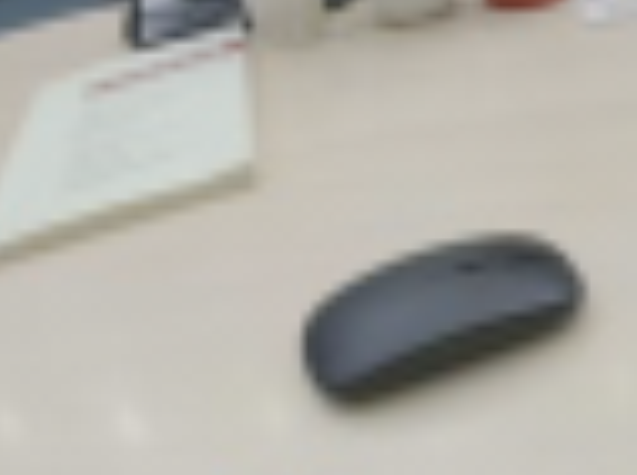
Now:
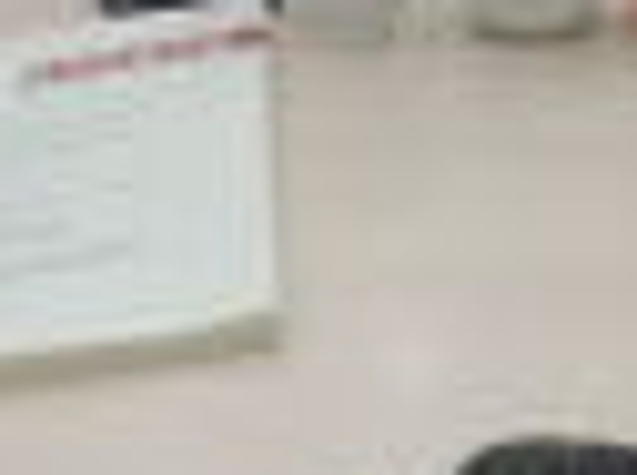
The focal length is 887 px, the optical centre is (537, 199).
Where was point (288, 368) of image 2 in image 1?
[261, 194]
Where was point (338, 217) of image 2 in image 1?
[291, 128]
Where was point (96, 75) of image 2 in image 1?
[134, 84]
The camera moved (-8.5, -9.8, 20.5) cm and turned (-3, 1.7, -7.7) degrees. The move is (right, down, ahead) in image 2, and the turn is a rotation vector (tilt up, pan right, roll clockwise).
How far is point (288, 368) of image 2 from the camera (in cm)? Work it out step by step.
Match in image 1: (261, 194)
Lens distortion: too large to triangulate
Depth by eye ~ 25.3 cm
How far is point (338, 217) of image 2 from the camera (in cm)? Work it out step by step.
Match in image 1: (291, 128)
Lens distortion: too large to triangulate
Depth by eye ~ 31.4 cm
